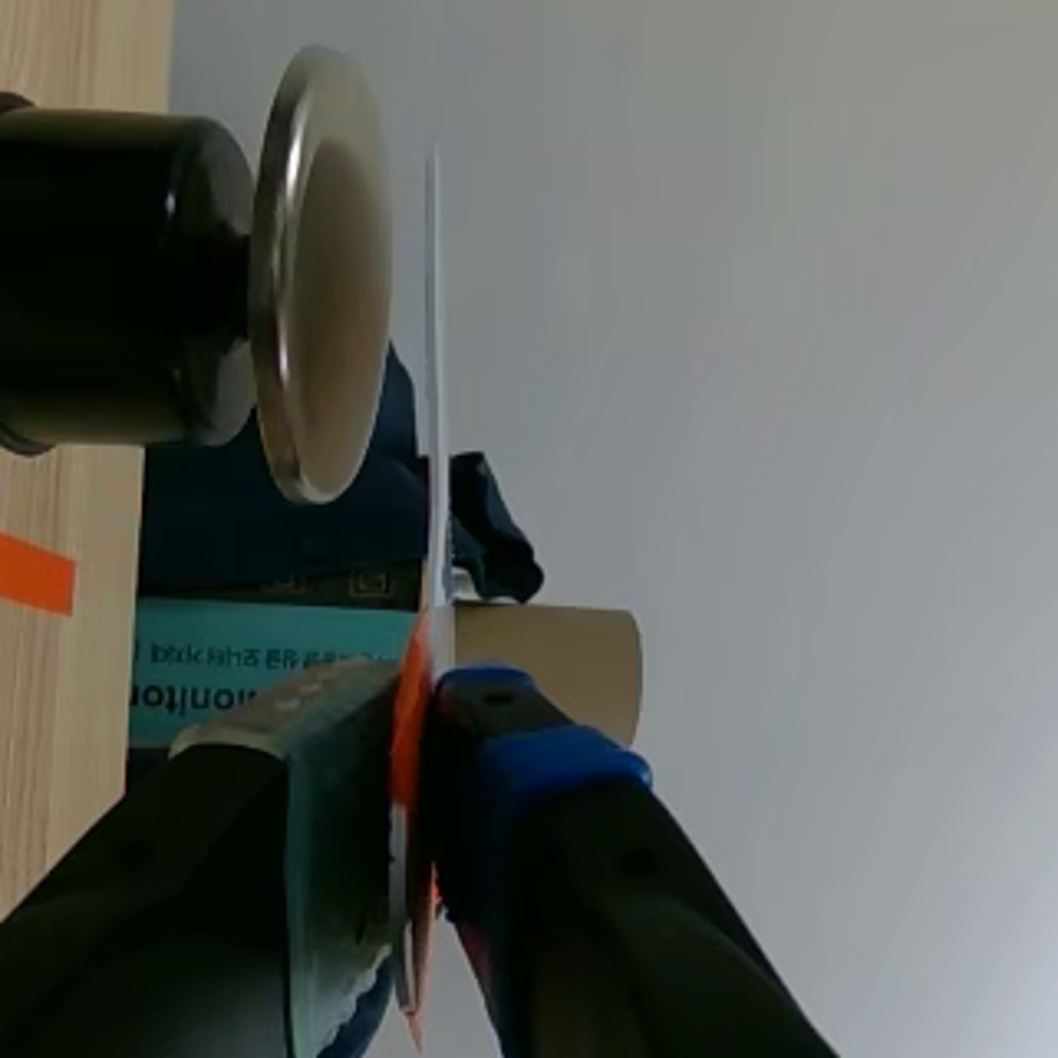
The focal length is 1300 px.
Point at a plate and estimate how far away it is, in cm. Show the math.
Pixel: (318, 271)
Opposite edges: (319, 47), (319, 502)
Span in pixels = 502 - 47 = 455 px
Real span ≈ 4.7 cm
Distance from the camera = focal length × real span / span in pixels = 1300 × 4.7 / 455 = 13.4 cm
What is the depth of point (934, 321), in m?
0.956
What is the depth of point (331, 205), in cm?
13.7
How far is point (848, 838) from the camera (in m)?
1.296
